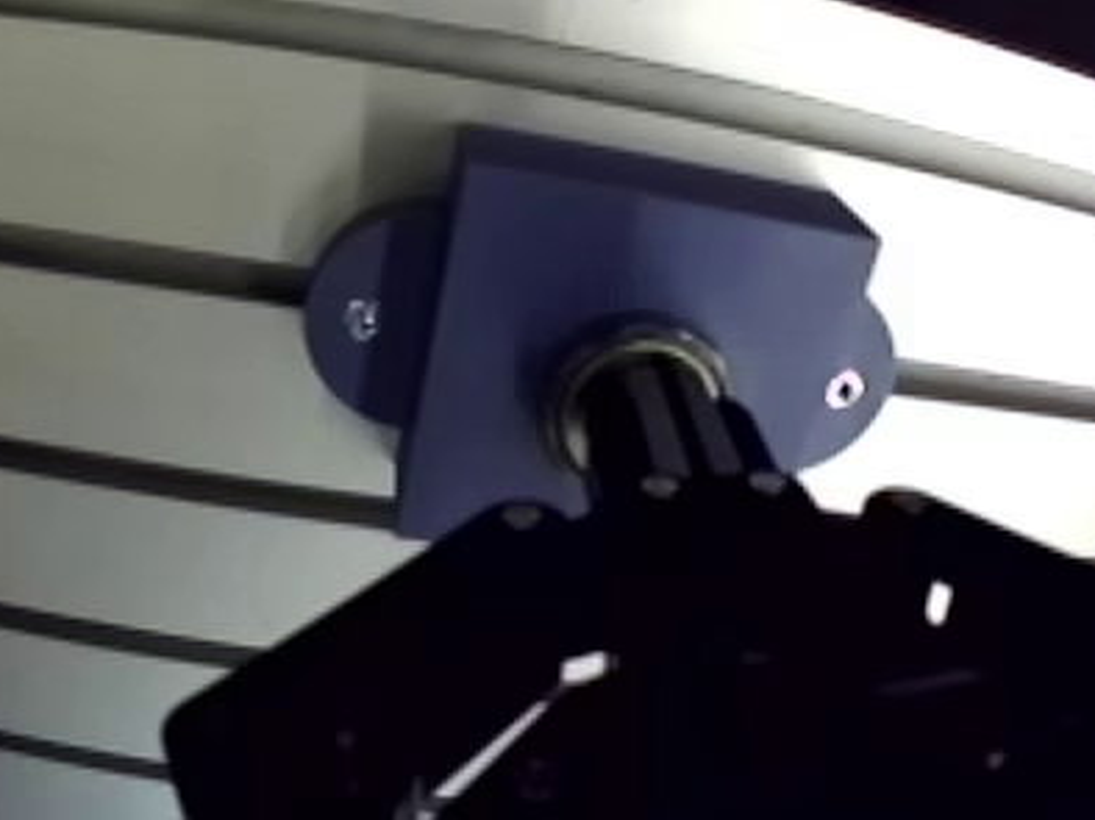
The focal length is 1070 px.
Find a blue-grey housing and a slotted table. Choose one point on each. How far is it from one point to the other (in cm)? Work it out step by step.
Blue-grey housing: at (651, 276), depth ≈ 17.9 cm
Slotted table: at (137, 359), depth ≈ 20.9 cm
Difference in the image plane ≈ 9.9 cm
Depth difference = 20.9 − 17.9 = 3.0 cm
Distance = √(difference in the image plane² + depth difference²) = √(9.9² + 3.0²) = 10.3 cm
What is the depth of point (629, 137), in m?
0.194
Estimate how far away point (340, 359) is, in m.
0.199
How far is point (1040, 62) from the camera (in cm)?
19.0
